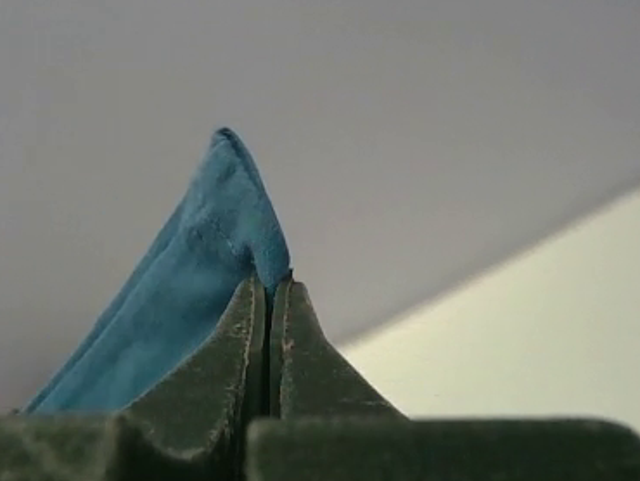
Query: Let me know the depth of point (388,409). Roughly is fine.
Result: 8 cm
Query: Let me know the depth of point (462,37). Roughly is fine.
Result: 72 cm
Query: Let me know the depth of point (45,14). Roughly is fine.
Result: 65 cm
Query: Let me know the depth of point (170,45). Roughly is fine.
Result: 69 cm
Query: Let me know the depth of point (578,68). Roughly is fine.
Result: 75 cm
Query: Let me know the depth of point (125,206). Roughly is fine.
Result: 81 cm
